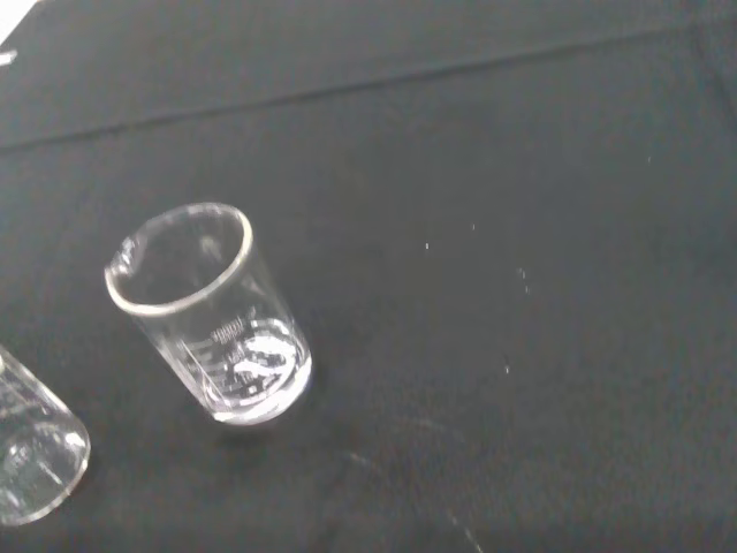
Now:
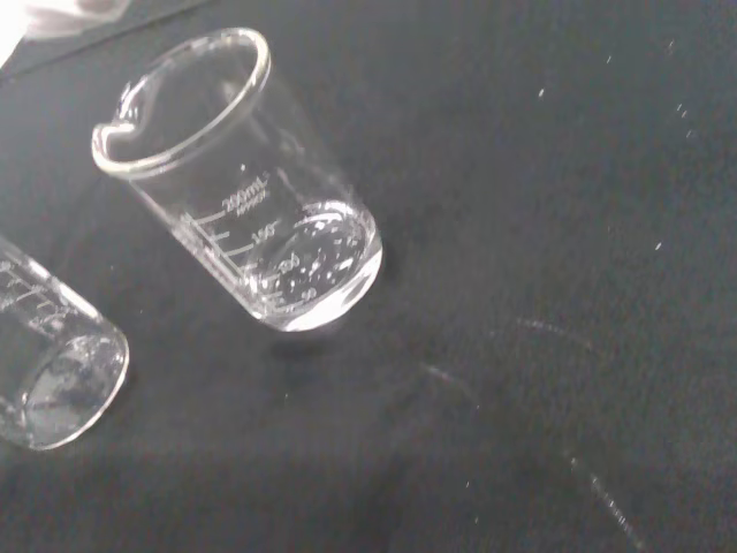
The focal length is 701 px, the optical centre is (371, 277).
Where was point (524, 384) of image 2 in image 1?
[420, 467]
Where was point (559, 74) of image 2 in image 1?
[438, 233]
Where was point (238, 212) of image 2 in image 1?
[222, 341]
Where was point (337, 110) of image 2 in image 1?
[265, 240]
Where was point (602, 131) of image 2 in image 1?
[469, 281]
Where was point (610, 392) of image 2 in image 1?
[478, 472]
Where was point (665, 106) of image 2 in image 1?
[511, 267]
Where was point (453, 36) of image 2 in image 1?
[358, 190]
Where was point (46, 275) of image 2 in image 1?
[33, 379]
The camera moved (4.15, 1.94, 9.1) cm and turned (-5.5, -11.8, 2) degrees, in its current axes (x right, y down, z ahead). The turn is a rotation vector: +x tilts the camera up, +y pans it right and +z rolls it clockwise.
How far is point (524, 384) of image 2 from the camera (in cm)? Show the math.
In image 1: (420, 467)
Lens distortion: small
Without the rotation = (420, 467) rotated by (5.5, 11.8, -2) degrees = (572, 397)
Shift in x = 572 − 524 = 48 px
Pixels from centre = 572 − 371 = 201 px
Depth = (focal length × move right − pixels from centre × move ahead) / shift = (701 × 4.15 − 201 × 9.1) / 48 = (2909.15 − 1829.1) / 48 = 1080.05 / 48 = 22.5 cm
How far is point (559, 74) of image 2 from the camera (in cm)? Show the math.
In image 1: (438, 233)
Lens distortion: small
Without the rotation = (438, 233) rotated by (5.5, 11.8, -2) degrees = (588, 156)
Shift in y = 156 − 74 = 82 px
Pixels from centre = 156 − 277 = -121 px
Depth = (focal length × move down − pixels from centre × move ahead) / shift = (701 × 1.94 − (-121) × 9.1) / 82 = (1359.94 − (-1101.1)) / 82 = 2461.04 / 82 = 30.0 cm
